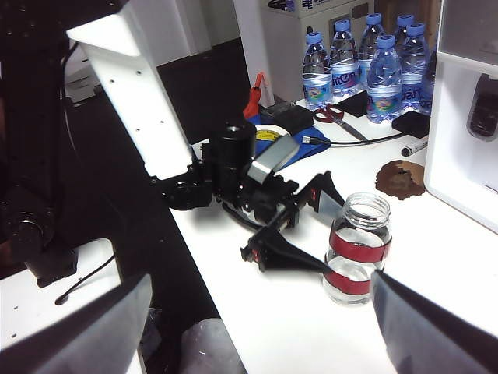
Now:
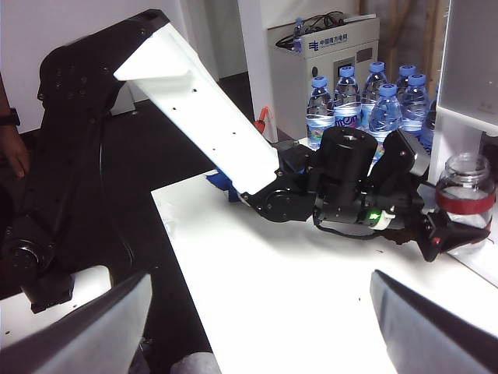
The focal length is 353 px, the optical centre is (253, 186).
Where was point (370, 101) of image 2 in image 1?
[368, 56]
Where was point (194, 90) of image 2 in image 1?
moved
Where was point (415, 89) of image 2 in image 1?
[414, 40]
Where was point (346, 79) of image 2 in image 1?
[342, 33]
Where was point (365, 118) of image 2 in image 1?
[363, 74]
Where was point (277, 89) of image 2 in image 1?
[271, 54]
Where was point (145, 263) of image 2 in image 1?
[150, 237]
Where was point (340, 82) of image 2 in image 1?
[336, 37]
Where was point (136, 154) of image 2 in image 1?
hidden
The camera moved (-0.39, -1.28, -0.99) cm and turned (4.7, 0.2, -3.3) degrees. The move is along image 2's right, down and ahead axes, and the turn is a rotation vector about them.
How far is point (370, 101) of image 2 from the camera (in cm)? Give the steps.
Same point in image 1: (368, 56)
Lens distortion: small
With the camera's turn undone = (368, 56) rotated by (-4.7, -0.2, 3.3) degrees = (370, 95)
Disparity in y = 95 − 101 = -6 px, too small to triangulate
Depth by eye ≈ 84.6 cm
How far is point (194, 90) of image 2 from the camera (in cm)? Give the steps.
Same point in image 1: it moved, so can't triangulate
Depth by eye ≈ 38.3 cm
